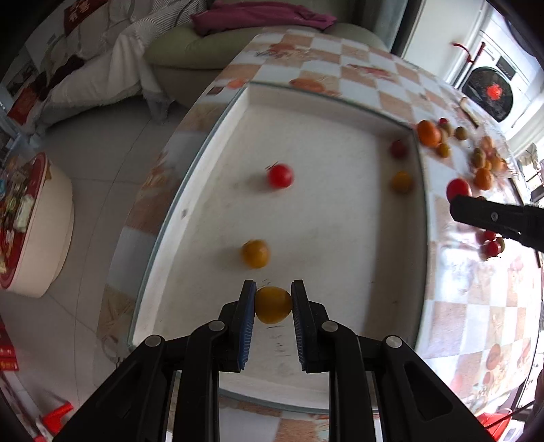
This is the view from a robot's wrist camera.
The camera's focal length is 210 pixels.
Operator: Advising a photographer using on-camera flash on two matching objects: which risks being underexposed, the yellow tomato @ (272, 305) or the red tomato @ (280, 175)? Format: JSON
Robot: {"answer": "the red tomato"}
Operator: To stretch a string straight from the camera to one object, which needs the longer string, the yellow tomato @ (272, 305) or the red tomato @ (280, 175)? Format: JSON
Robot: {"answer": "the red tomato"}
